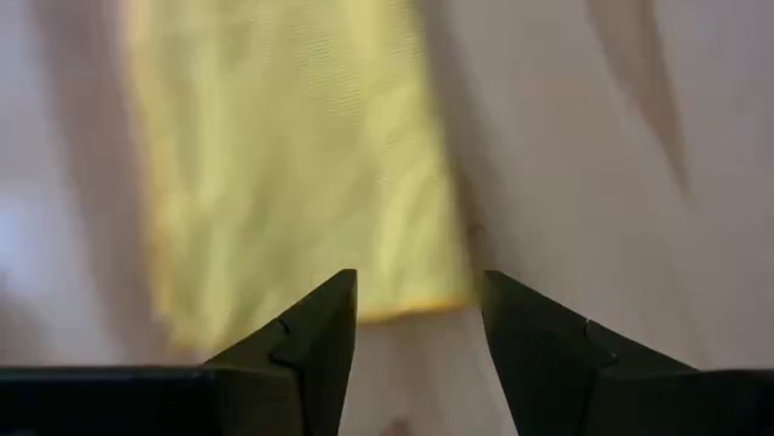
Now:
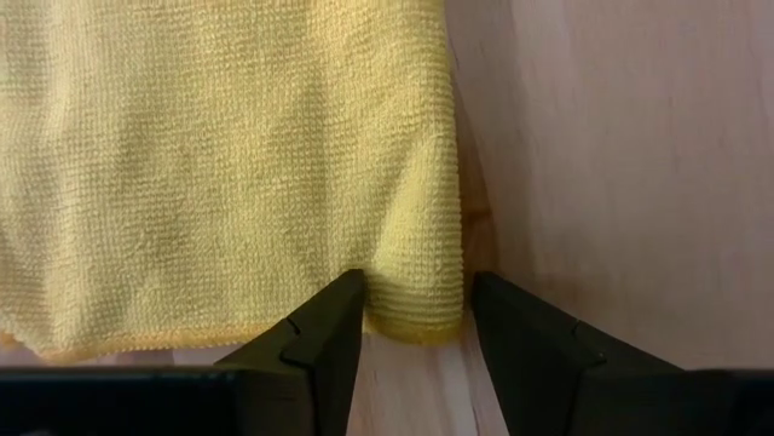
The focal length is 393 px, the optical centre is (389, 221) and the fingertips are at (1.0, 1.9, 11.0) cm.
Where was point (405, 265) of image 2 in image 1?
[424, 256]
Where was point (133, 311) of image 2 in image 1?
[264, 307]
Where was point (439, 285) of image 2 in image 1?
[447, 268]
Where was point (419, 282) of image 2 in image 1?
[433, 267]
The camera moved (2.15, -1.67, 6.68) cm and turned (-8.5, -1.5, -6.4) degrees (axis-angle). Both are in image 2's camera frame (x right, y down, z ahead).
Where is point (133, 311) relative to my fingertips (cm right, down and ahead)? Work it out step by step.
In image 1: (264, 307)
Lens distortion: small
Without the rotation = (264, 307) rotated by (8.5, 1.5, 6.4) degrees = (272, 234)
Shift in x = 272 - 133 = 139 px
Pixels from centre = 272 - 389 = -117 px
Depth = (focal length · move right - pixels from centre · move ahead) / shift = (393 · 2.15 - (-117) · 6.68) / 139 = (844.95 - (-781.56)) / 139 = 1626.51 / 139 = 11.7 cm
Right of the camera = (x - centre x) · depth / focal length = (133 - 389) · 11.7 / 393 = -7.6 cm
Down from the camera = (y - centre y) · depth / focal length = (311 - 221) · 11.7 / 393 = 2.7 cm
Offset = (right, down, depth) - fingertips = (-7.6, 2.7, 11.7) - (1.0, 1.9, 11.0) = (-8.6, 0.8, 0.7) cm
Between the fingers? no
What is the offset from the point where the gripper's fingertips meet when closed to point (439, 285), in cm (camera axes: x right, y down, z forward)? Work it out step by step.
In image 1: (447, 268)
Lens distortion: small
Without the rotation = (447, 268) rotated by (8.5, 1.5, 6.4) degrees = (455, 216)
Shift in y = 216 - 285 = -69 px
Pixels from centre = 216 - 221 = -5 px
Depth = (focal length · move down - pixels from centre · move ahead) / shift = (393 · (-1.67) - (-5) · 6.68) / (-69) = (-656.31 - (-33.4)) / (-69) = -622.91 / (-69) = 9.0 cm
Right of the camera = (x - centre x) · depth / focal length = (439 - 389) · 9.0 / 393 = 1.1 cm
Down from the camera = (y - centre y) · depth / focal length = (285 - 221) · 9.0 / 393 = 1.5 cm
Offset = (right, down, depth) - fingertips = (1.1, 1.5, 9.0) - (1.0, 1.9, 11.0) = (0.1, -0.4, -2.0) cm
Between the fingers? maybe
